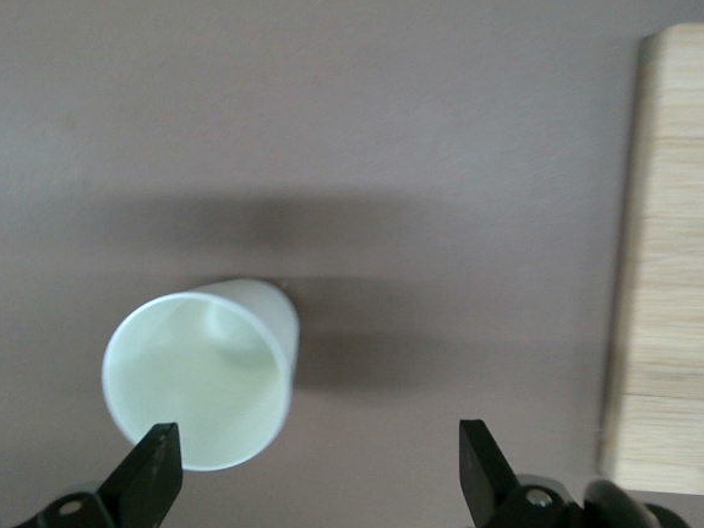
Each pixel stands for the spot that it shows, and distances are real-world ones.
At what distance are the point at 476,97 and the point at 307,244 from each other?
4.63 inches

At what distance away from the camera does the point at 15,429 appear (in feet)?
0.94

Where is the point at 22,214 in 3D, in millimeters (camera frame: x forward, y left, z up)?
(266, 188, 28)

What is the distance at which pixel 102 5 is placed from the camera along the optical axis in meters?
0.25

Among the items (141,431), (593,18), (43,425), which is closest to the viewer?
(141,431)

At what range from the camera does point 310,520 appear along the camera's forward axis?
0.934 ft

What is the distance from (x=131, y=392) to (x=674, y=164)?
0.893 feet

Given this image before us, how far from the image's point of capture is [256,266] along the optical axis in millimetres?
263

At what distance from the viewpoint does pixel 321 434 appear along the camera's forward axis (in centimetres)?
27.6

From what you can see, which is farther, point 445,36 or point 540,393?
point 540,393

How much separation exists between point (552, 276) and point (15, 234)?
303 mm

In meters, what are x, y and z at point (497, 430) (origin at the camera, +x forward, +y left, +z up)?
(0.270, -0.083, -0.094)

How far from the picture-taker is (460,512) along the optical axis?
10.95 inches

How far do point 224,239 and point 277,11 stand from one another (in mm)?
123

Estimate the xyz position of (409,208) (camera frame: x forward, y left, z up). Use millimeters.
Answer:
(254, -31, 30)

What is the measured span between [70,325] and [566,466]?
0.30 meters

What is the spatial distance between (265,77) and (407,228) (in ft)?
0.36

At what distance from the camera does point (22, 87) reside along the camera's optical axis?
255mm

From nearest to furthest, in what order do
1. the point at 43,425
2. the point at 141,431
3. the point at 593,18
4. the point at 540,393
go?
the point at 141,431 → the point at 593,18 → the point at 540,393 → the point at 43,425

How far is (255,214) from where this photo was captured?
0.26m

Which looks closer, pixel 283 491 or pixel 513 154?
pixel 513 154

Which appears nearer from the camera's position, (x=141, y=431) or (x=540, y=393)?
(x=141, y=431)

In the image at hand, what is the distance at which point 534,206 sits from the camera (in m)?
0.25
